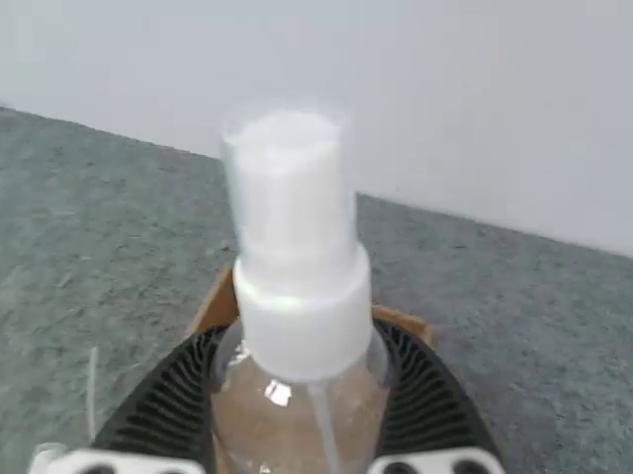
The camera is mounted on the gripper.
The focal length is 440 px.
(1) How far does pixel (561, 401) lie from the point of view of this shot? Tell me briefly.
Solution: 40.6 cm or so.
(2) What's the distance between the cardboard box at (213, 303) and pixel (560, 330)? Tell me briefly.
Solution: Close to 34.4 cm.
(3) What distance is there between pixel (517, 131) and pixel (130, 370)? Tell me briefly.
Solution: Around 44.5 cm, point to point.
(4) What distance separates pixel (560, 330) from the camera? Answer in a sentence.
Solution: It's about 45.2 cm away.
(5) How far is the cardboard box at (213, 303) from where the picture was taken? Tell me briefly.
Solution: 34.3 cm or so.
